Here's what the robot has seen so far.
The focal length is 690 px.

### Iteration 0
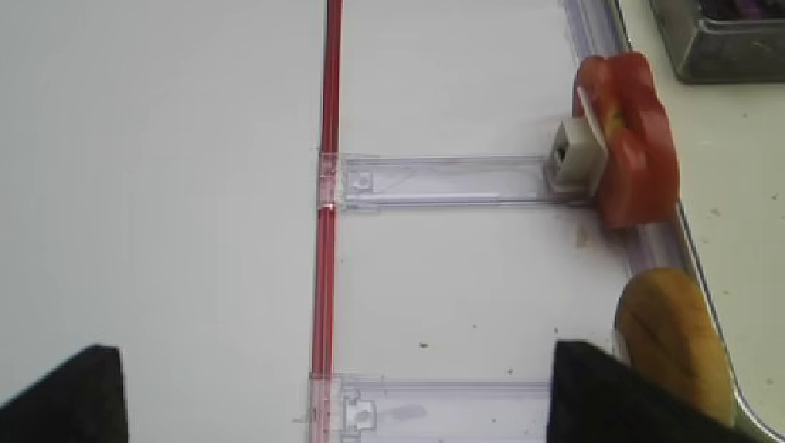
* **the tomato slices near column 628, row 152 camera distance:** 33.3cm

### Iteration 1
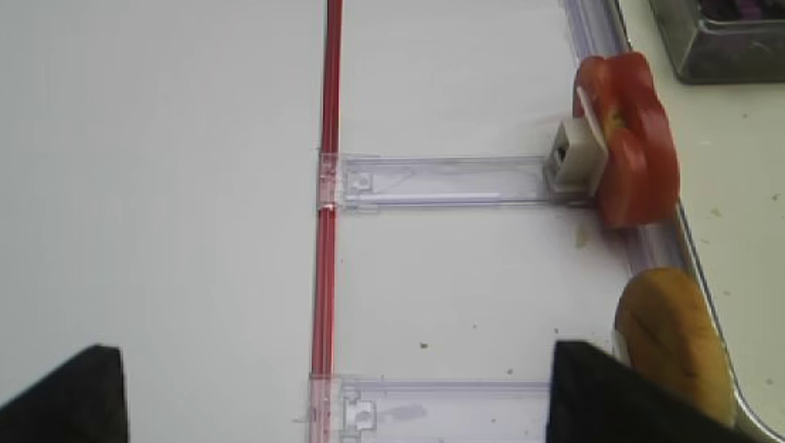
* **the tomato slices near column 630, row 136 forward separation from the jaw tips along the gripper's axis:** 22.7cm
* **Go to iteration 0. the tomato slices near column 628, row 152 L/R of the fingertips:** Right
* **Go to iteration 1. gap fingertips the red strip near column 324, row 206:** 28.3cm
